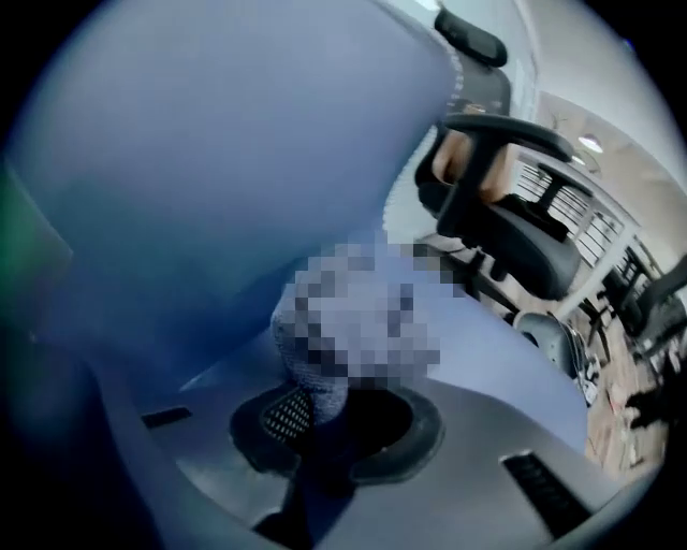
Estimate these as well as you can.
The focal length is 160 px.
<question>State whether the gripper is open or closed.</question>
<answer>Partly open</answer>
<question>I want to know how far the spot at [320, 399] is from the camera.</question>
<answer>3.2 in, roughly.</answer>
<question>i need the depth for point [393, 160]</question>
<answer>The camera is 4.8 in from point [393, 160].</answer>
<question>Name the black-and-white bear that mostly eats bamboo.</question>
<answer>The giant panda</answer>
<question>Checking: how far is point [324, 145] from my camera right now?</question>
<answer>Its depth is about 3.0 in.</answer>
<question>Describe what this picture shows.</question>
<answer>A fisheye view of a room shows a gripper with black pads by a greyish, partly pixelated item, with a large bluish surface on the left and dark chairs on a wooden floor on the right.</answer>
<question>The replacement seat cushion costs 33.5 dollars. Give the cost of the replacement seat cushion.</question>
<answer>The replacement seat cushion costs 33.5 dollars.</answer>
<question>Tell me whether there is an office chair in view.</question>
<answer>Yes, there is a black office chair in view.</answer>
